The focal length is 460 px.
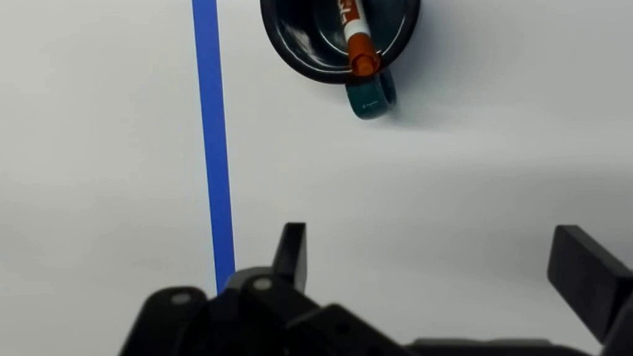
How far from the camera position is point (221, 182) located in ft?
1.50

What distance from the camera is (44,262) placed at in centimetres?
56.2

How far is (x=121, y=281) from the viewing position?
1.764 ft

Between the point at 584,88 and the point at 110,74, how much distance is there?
0.42 metres

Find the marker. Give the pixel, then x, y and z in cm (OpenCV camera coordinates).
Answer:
(351, 20), at (2.3, -10.3, 29.8)

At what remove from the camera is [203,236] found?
1.589 ft

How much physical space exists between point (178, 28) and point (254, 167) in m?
0.14

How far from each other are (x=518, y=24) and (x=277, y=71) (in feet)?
0.65

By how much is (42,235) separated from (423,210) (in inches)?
17.37

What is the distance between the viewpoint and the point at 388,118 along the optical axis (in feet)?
1.28

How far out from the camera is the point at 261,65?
1.340 feet

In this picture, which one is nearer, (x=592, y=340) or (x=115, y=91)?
(x=592, y=340)

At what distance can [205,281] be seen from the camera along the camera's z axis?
503mm

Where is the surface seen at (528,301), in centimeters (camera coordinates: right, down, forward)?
(19.4, 11.3, 40.5)

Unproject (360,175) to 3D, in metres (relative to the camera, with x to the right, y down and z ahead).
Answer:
(0.041, -0.003, 0.414)

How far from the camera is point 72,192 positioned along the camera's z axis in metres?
0.52

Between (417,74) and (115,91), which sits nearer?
(417,74)

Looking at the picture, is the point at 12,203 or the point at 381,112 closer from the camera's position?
the point at 381,112
